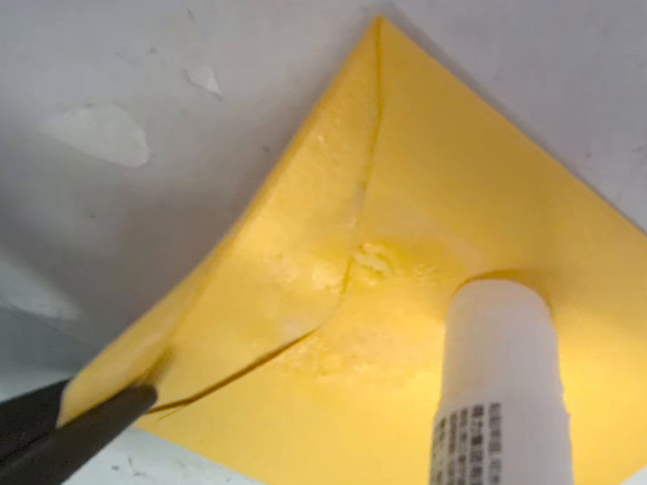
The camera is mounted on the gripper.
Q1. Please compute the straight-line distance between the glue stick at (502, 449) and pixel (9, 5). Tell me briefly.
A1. About 100mm, straight-line.

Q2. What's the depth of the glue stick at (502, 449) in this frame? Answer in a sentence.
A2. It's about 86mm away.

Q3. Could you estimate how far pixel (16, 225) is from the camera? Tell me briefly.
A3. Estimated at 135mm.

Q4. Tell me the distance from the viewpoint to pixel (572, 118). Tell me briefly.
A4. Maybe 93mm.

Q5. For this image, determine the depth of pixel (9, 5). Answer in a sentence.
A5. That's 110mm.

